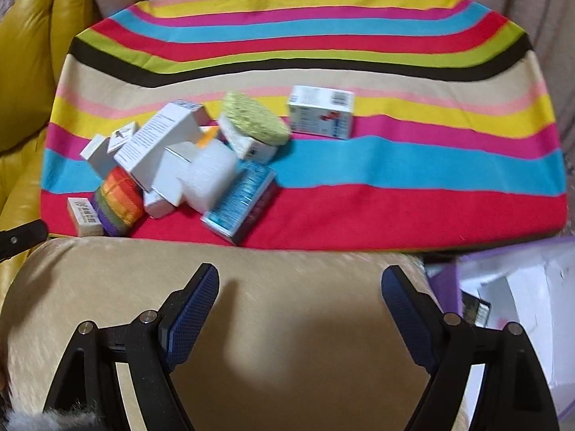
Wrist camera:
In terms of width, is the white-blue box at (321, 116) smaller than 10 centimeters?
[A] No [B] Yes
B
With respect to the image's vertical axis, is the white-blue box at (321, 116) displaced down or up from the blue box at (241, 206)?
[A] up [B] down
A
Going from the green sponge at (256, 117) to the white-blue box at (321, 116), what are the camera-frame left/right, up/down and forward/back distances?
[A] 6.3 centimeters left, 1.1 centimeters up, 2.8 centimeters forward [B] 6.3 centimeters right, 1.1 centimeters up, 2.8 centimeters forward
B
